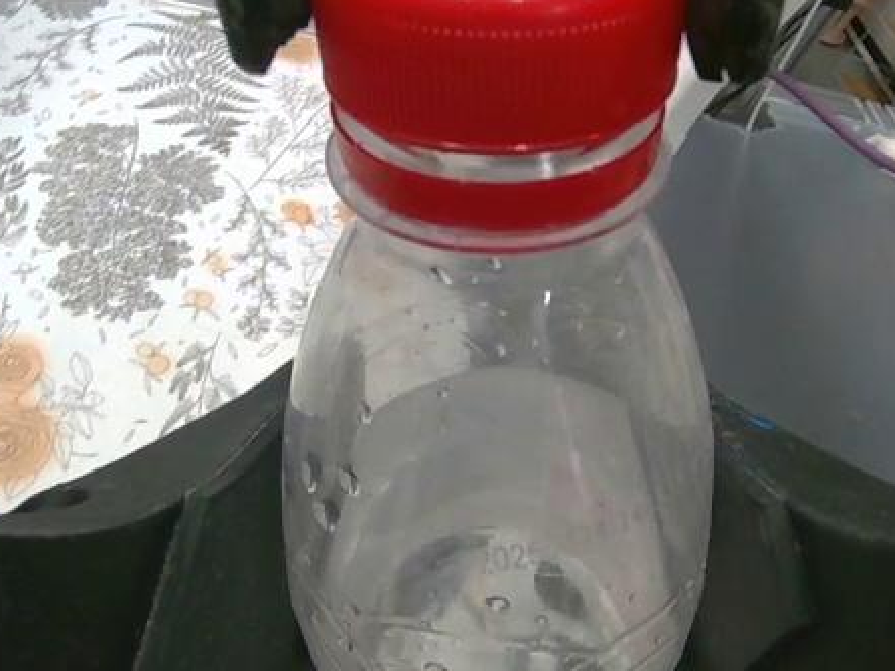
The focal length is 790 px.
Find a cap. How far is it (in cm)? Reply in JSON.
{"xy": [502, 15], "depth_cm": 5.8}
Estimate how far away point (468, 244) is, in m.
0.07
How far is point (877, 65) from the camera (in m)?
2.60
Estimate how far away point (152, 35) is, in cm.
57.6
